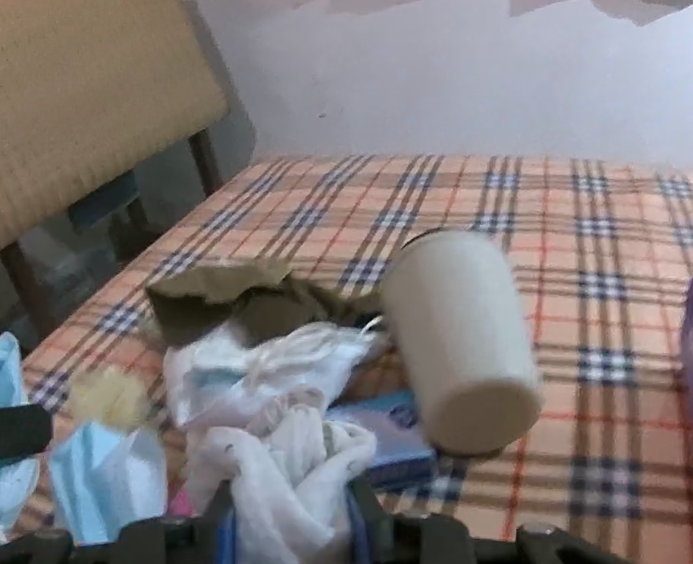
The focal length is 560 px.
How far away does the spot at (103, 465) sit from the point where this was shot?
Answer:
24.5 cm
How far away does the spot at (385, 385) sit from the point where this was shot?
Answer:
36.6 cm
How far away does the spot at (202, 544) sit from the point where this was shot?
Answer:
8.6 cm
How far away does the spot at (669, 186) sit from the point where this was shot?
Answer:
54.8 cm
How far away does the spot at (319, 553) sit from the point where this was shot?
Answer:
10.7 cm
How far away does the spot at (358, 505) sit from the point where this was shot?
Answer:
10.9 cm
